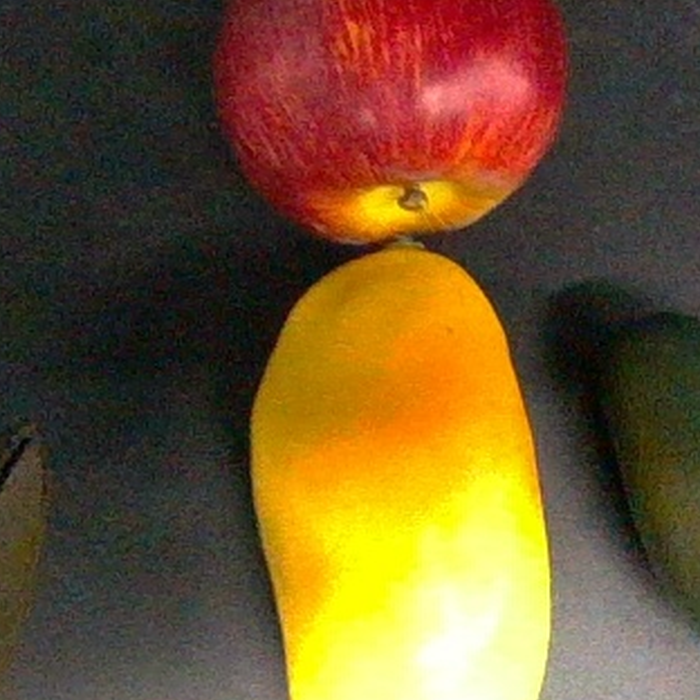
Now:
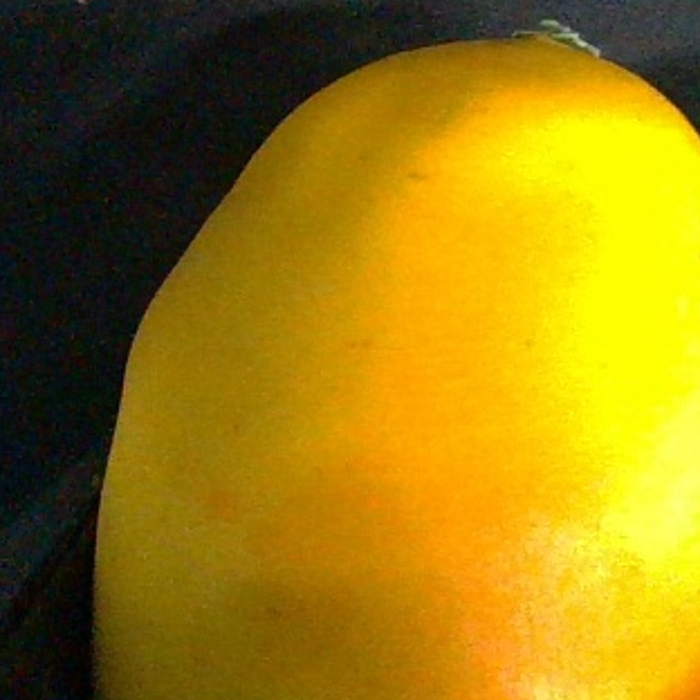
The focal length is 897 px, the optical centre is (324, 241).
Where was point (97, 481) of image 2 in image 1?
on the gripper
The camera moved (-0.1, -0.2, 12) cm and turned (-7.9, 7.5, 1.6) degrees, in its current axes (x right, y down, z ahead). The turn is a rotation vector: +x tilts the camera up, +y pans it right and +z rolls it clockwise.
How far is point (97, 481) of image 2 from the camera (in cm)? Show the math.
In image 1: it moves with the camera, so can't triangulate
Depth by eye: about 8.4 cm
